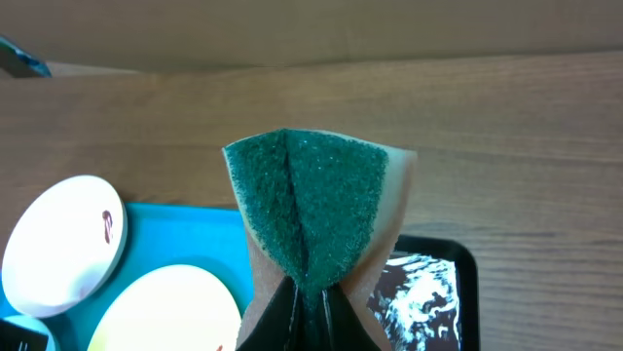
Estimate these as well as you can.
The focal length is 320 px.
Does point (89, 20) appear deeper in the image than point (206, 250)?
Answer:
yep
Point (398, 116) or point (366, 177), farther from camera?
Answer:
Point (398, 116) is further.
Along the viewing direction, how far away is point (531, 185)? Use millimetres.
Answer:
The camera is 343 mm from point (531, 185).
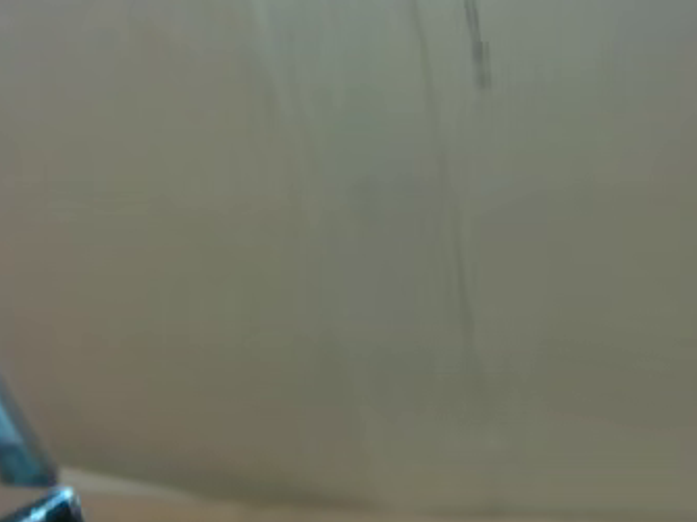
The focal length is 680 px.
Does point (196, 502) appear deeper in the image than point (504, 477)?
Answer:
yep
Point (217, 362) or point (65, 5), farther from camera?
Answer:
Point (217, 362) is further.
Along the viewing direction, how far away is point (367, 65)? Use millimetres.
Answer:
The camera is 629 mm from point (367, 65).
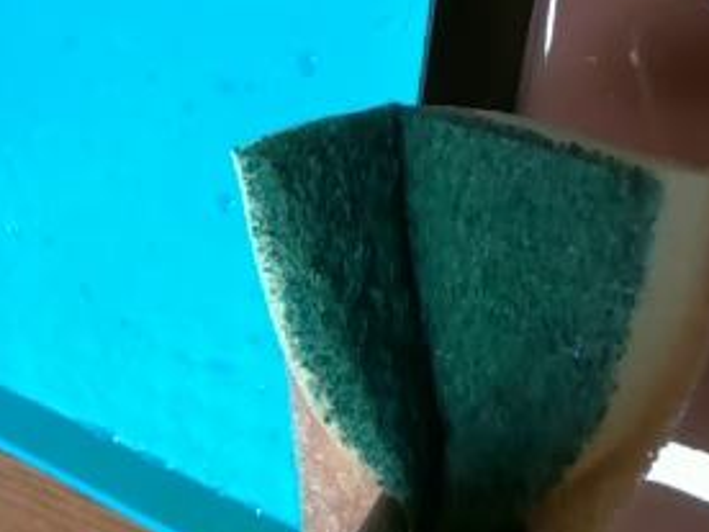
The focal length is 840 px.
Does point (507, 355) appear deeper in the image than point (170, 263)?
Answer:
nope
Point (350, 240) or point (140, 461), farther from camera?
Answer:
Point (140, 461) is further.
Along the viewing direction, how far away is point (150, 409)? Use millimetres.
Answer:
The camera is 305 mm from point (150, 409).
